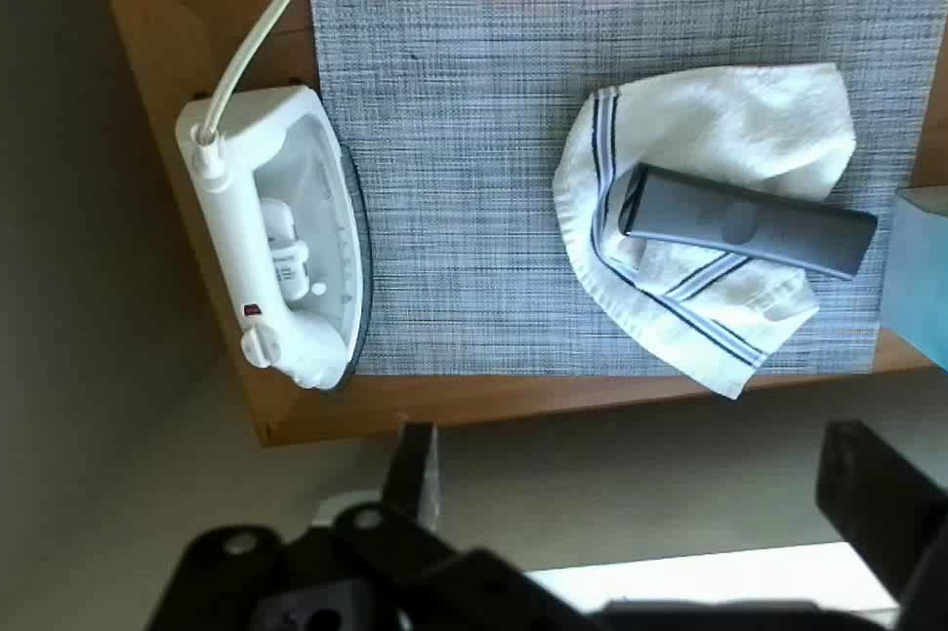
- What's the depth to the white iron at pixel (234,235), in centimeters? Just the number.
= 45.8
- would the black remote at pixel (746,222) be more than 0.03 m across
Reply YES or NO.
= YES
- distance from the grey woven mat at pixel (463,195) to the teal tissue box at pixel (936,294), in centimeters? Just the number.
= 35.6
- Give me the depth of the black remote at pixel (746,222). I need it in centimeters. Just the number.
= 51.3
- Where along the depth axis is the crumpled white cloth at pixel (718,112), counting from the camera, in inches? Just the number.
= 19.8
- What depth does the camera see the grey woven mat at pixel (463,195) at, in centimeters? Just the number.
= 56.4
